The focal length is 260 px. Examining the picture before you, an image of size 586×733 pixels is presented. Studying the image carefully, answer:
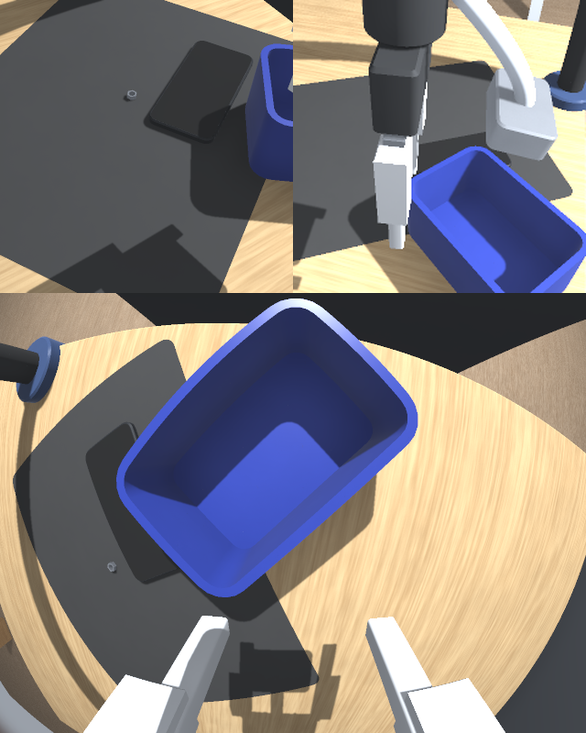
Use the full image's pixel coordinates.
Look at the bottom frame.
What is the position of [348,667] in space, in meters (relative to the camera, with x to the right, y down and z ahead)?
(0.064, 0.178, 0.257)

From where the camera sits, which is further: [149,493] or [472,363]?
[472,363]

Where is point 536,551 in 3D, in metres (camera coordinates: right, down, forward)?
(0.312, 0.050, 0.224)

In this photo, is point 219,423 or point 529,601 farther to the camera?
point 529,601

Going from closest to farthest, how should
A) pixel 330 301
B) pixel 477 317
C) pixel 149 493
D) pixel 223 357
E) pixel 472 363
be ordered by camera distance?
1. pixel 223 357
2. pixel 149 493
3. pixel 477 317
4. pixel 330 301
5. pixel 472 363

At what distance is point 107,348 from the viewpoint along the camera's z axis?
18.7 centimetres

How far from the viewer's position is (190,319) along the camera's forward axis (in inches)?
26.30

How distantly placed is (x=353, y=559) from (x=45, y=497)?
37.8cm

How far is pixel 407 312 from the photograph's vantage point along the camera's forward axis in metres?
0.48

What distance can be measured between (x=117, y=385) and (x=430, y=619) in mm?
416

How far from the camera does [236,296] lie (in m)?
0.53

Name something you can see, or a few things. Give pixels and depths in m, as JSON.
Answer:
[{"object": "phone", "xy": [118, 517], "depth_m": 0.216}, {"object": "bin", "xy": [263, 445], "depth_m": 0.206}, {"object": "nut", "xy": [110, 566], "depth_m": 0.235}]

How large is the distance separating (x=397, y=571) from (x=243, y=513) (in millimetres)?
154

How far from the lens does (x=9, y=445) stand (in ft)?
0.68

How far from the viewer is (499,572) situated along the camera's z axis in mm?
230

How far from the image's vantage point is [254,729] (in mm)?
292

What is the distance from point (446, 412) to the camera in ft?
0.65

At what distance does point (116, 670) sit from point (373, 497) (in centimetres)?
42.8
